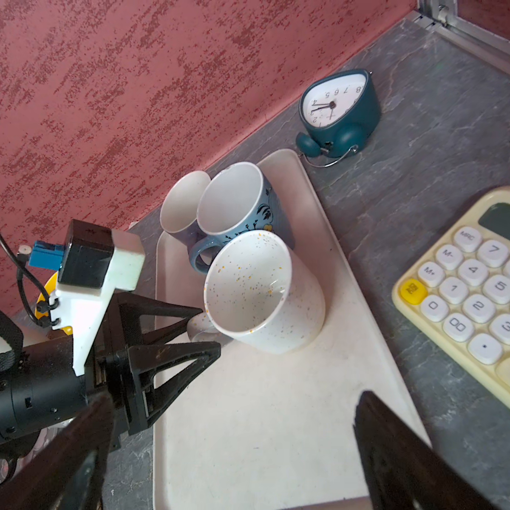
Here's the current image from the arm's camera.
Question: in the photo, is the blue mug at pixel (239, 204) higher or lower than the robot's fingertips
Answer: In the photo, the blue mug at pixel (239, 204) appears higher than the robot's fingertips.

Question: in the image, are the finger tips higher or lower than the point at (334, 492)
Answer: The finger tips are higher in the image.

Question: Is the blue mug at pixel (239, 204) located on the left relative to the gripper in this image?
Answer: no

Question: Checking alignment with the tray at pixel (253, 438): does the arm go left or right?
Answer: Right!

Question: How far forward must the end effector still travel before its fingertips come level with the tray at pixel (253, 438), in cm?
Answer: The tray at pixel (253, 438) is 11 cm ahead.

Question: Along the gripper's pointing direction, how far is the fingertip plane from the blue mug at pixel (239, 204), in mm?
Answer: About 251 mm, forward only.

